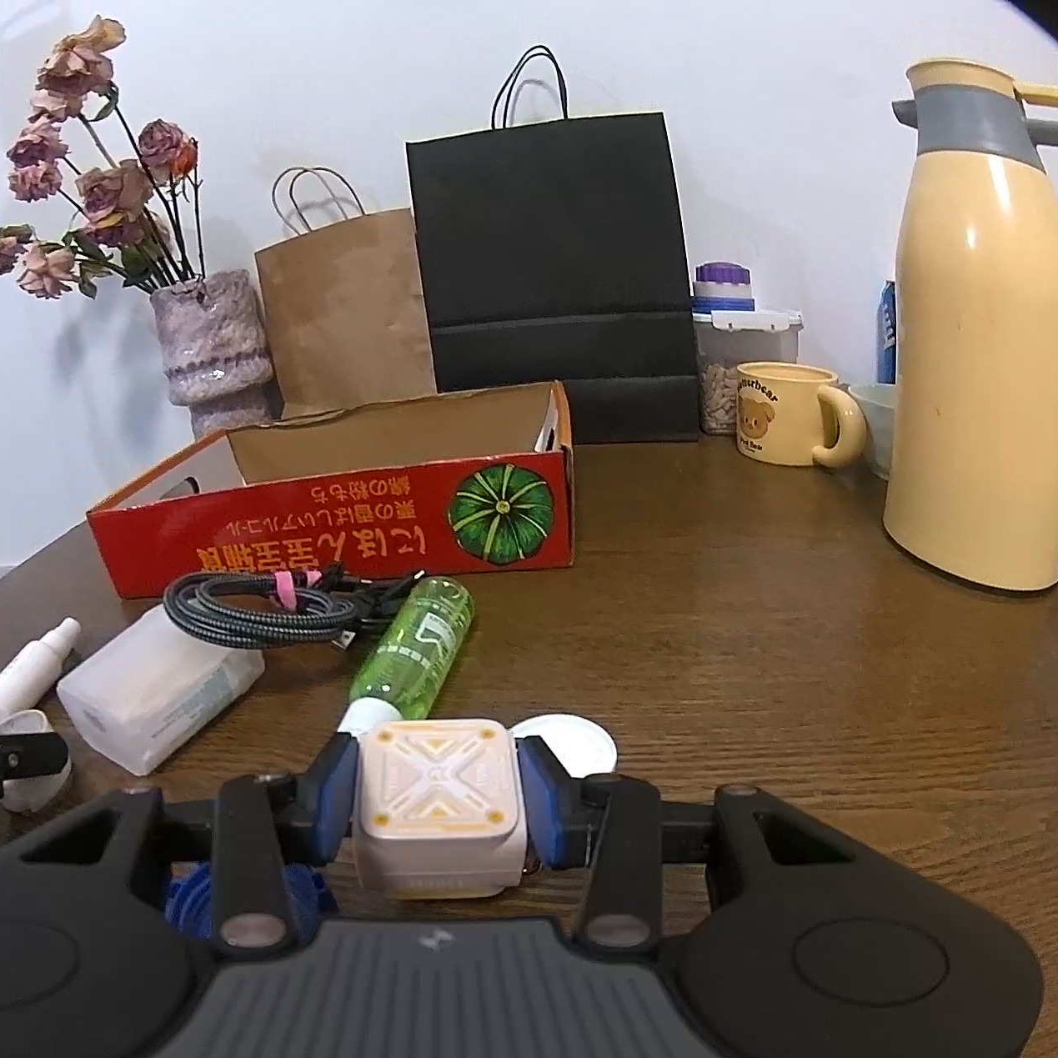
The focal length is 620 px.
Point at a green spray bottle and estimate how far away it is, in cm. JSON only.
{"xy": [406, 668], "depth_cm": 24.0}
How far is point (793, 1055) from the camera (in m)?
0.034
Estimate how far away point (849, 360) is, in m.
0.557
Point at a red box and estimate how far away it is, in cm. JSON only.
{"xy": [462, 479], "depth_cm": 33.3}
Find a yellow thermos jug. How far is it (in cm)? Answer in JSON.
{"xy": [962, 438], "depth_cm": 23.8}
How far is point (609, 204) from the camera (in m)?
0.462
